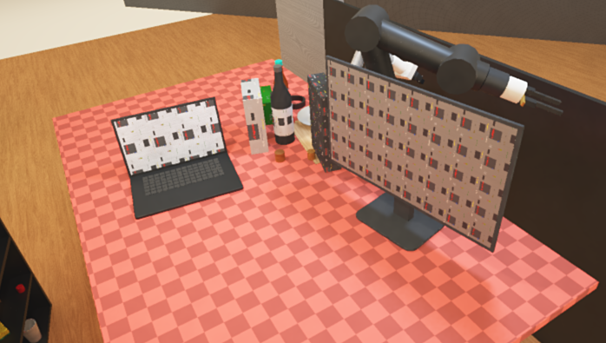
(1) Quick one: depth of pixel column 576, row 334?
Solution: about 1.66 metres
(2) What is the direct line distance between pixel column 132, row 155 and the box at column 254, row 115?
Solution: about 0.44 metres
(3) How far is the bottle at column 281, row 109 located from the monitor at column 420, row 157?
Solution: about 0.63 metres
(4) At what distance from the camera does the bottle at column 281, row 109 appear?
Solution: about 1.62 metres
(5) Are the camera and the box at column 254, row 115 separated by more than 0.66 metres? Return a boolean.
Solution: true
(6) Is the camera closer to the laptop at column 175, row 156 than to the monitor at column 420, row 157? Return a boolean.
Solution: false
